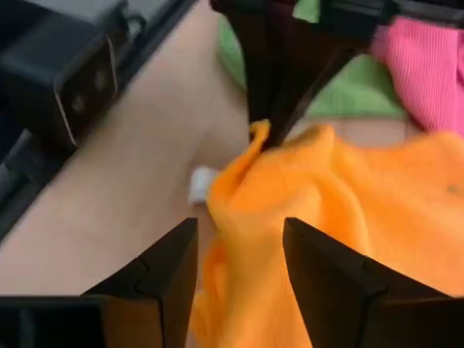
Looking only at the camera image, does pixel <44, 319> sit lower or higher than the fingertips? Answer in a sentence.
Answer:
Pixel <44, 319> is lower in the camera image.
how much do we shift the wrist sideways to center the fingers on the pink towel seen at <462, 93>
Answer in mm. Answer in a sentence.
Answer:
The lateral move that lines the hand up with the pink towel seen at <462, 93> is 191 millimeters to the right.
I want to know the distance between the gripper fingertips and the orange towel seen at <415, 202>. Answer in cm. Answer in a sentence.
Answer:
The orange towel seen at <415, 202> lies roughly 12.8 centimeters from the fingertips.
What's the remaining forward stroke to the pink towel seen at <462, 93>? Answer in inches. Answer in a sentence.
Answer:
Moving straight along its axis, the tool tip reaches the level of the pink towel seen at <462, 93> after 6.6 inches.
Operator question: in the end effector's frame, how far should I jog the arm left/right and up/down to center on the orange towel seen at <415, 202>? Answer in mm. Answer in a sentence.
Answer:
To line the gripper up with the orange towel seen at <415, 202> in its own frame, it should move 106 millimeters to the right and 23 millimeters down.
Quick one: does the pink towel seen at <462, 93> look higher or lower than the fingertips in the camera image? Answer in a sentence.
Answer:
In the camera image, the pink towel seen at <462, 93> appears higher than the fingertips.
